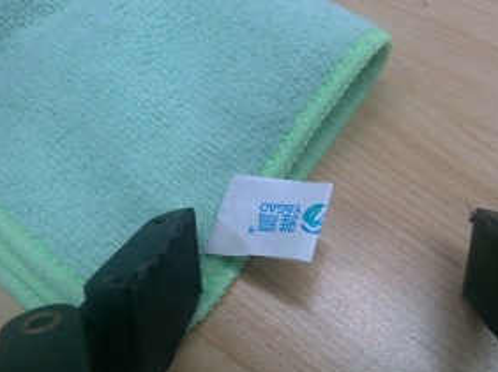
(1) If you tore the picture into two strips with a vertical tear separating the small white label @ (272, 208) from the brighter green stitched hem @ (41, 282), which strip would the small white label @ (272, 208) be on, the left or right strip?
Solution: right
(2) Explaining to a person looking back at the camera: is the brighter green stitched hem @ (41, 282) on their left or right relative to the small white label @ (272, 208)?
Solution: right
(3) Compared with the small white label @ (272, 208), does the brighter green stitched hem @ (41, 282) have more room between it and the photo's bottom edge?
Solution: no
